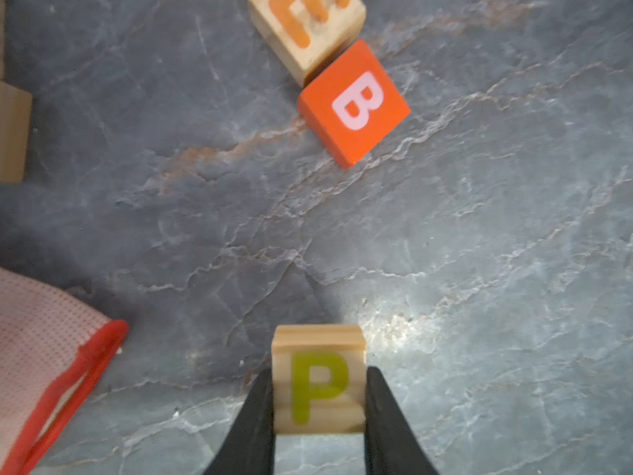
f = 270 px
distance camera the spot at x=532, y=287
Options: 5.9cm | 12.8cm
12.8cm
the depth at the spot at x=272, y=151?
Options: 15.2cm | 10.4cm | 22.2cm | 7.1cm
10.4cm
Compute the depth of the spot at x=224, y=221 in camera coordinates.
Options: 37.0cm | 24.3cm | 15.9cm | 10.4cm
10.4cm
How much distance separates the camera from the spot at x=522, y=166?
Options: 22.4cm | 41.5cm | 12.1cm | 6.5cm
12.1cm
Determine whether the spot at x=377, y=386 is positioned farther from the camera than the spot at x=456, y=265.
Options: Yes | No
No
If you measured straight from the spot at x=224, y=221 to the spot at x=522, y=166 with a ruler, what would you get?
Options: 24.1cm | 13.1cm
13.1cm
